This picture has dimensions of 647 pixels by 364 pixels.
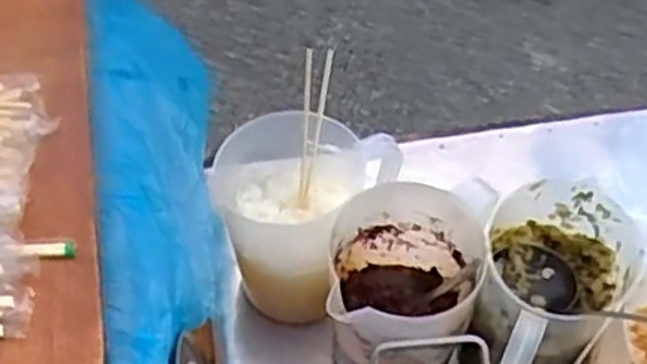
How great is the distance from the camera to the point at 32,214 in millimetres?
584

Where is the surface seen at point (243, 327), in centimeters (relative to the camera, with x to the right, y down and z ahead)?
(-8.4, 15.3, 90.8)

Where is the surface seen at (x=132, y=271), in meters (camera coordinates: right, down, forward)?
(-0.132, 0.062, 0.593)

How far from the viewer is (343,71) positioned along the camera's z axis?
2059 millimetres

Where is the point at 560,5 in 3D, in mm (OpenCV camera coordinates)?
(599, -446, 2214)

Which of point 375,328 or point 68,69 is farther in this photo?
point 375,328

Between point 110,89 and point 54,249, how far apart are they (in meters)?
0.164

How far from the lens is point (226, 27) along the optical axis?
208.4 centimetres

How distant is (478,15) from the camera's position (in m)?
2.168

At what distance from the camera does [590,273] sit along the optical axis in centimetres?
80.1

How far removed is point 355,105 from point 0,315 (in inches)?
58.00

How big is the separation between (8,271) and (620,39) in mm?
1859

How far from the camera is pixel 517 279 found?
0.811 m

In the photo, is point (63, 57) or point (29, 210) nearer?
point (29, 210)

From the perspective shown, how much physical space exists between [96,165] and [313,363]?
1.183ft

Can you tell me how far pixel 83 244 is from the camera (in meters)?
0.589

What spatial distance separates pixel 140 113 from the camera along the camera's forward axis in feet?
2.313

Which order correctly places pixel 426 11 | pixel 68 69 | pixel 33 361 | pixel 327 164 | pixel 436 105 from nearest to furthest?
1. pixel 33 361
2. pixel 68 69
3. pixel 327 164
4. pixel 436 105
5. pixel 426 11

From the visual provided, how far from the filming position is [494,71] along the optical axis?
79.68 inches

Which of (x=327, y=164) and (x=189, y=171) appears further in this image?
(x=327, y=164)

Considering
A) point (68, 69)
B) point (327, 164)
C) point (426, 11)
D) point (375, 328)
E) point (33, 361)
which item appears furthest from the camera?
point (426, 11)

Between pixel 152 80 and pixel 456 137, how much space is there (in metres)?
0.458

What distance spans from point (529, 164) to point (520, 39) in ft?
3.580
